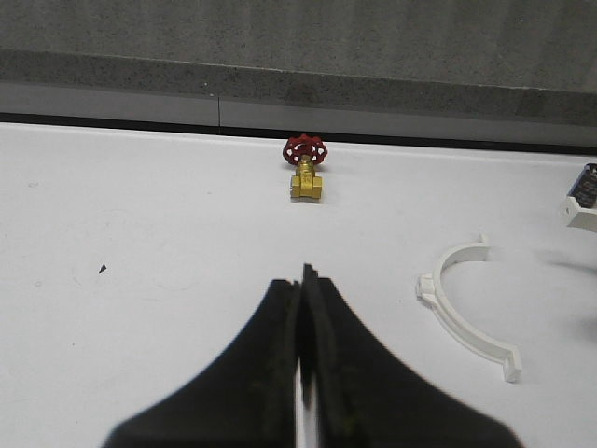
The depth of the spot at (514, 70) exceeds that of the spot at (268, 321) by 487mm.
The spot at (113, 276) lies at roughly 409mm from the camera.
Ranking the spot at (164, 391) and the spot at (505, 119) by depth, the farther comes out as the spot at (505, 119).
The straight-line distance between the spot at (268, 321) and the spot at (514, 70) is 594mm.
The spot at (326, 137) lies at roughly 609mm from the camera.
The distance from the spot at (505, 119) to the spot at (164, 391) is 505mm.
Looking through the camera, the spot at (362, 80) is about 542mm away.
